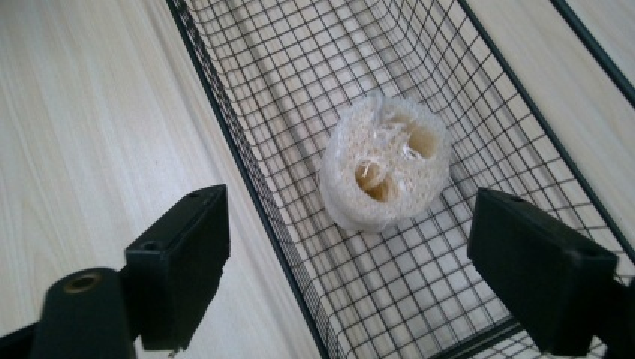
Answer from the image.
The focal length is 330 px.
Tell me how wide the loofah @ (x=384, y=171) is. 6.1 cm.
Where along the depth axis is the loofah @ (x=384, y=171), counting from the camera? 15.5 cm.
